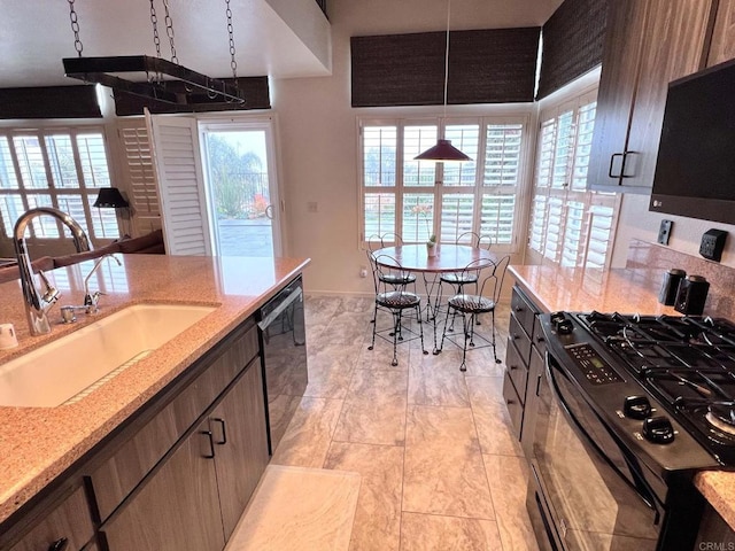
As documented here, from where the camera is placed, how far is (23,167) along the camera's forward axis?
5098mm

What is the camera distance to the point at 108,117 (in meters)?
4.83

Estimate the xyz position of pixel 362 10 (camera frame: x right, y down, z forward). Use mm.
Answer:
(-53, -2726, 3893)

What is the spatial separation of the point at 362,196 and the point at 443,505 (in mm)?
3326

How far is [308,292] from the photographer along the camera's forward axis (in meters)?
4.82

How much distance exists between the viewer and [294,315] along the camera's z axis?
225 cm

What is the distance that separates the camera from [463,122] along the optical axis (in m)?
4.04

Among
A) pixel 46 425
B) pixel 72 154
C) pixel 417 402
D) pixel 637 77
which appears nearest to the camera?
pixel 46 425

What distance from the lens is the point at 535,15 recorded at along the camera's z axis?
3672mm

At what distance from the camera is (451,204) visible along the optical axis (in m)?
4.29

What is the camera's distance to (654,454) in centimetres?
78

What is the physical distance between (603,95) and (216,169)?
13.7 feet

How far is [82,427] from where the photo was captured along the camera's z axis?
0.82m

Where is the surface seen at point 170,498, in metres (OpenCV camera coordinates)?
(-0.59, 0.67, 1.13)

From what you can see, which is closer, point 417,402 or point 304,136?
point 417,402

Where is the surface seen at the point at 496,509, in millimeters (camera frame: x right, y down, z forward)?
(599, 1084, 1754)

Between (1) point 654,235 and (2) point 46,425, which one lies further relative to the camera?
(1) point 654,235

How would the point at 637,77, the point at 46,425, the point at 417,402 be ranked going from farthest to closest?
the point at 417,402 > the point at 637,77 > the point at 46,425

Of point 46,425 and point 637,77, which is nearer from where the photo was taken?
point 46,425

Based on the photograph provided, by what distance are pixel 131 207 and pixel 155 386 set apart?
5017 millimetres

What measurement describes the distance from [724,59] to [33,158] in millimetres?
6849

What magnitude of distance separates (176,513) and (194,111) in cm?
445

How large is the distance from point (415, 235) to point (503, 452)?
2.75 meters
